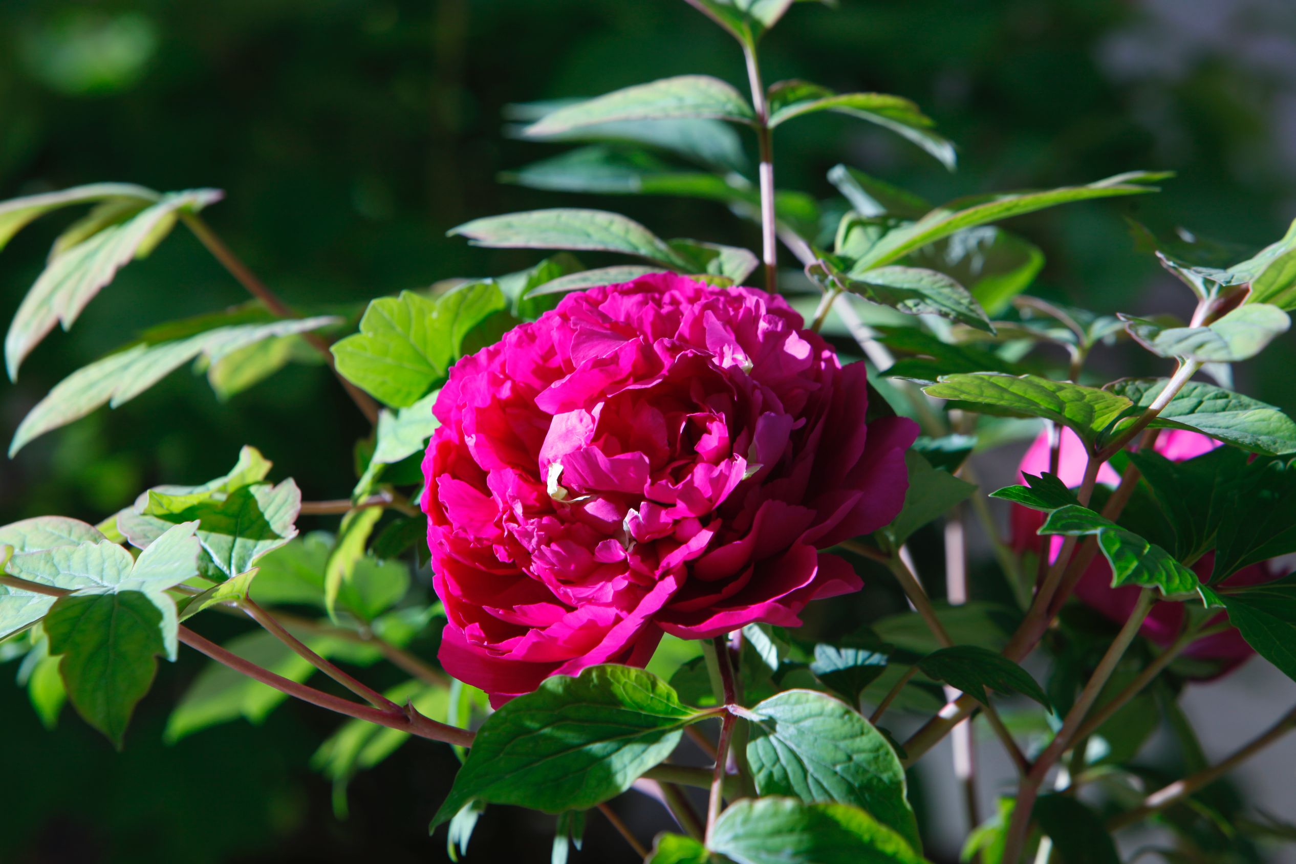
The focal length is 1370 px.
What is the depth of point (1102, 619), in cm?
45.9
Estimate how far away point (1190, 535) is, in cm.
38.5
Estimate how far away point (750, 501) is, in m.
0.35
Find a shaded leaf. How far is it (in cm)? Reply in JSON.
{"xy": [990, 213], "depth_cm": 42.5}
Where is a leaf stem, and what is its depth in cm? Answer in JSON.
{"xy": [329, 699], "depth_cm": 37.2}
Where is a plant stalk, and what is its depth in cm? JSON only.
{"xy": [763, 171], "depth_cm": 50.1}
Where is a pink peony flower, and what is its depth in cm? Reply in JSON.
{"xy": [646, 481], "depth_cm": 34.9}
